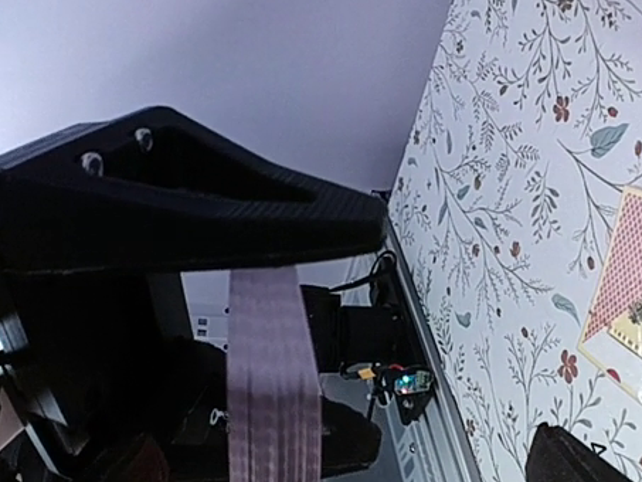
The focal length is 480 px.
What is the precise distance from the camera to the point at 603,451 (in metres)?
0.22

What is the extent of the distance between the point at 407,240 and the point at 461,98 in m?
0.17

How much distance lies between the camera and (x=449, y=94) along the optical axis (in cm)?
44.8

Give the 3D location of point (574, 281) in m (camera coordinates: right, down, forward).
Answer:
(0.151, 0.026, 0.261)

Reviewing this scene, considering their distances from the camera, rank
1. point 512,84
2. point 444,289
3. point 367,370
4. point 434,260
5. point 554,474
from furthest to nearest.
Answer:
1. point 367,370
2. point 434,260
3. point 444,289
4. point 512,84
5. point 554,474

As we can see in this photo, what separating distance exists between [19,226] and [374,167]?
59.7cm

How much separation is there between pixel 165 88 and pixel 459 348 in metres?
0.44

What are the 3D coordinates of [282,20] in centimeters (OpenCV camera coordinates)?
(-4.5, -25.1, 51.3)

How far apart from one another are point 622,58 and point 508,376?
8.82 inches

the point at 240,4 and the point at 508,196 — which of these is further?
the point at 240,4

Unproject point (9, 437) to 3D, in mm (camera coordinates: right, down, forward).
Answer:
(-89, 57, 112)

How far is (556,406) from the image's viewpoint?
263mm

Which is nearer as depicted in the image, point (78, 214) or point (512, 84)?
point (78, 214)

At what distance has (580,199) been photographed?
0.26 m

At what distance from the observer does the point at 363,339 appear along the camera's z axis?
0.49 meters

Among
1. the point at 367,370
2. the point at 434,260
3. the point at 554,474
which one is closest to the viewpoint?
the point at 554,474

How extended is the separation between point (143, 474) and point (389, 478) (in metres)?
0.48

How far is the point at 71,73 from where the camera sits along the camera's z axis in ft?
1.70

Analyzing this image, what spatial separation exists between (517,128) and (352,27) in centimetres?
27.8

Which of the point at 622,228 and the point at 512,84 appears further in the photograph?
the point at 512,84

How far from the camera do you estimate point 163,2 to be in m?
0.48

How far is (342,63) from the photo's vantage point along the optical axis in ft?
1.82

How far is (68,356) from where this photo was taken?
11.0cm
